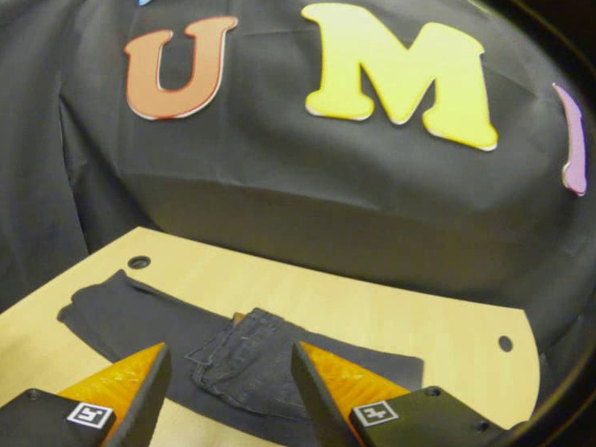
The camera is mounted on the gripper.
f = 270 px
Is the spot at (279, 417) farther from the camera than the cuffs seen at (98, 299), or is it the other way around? The cuffs seen at (98, 299)
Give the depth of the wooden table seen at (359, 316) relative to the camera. About 458mm
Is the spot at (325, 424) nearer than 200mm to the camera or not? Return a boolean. True
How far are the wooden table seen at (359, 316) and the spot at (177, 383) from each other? About 340mm
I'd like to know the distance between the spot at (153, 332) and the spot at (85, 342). About 125mm
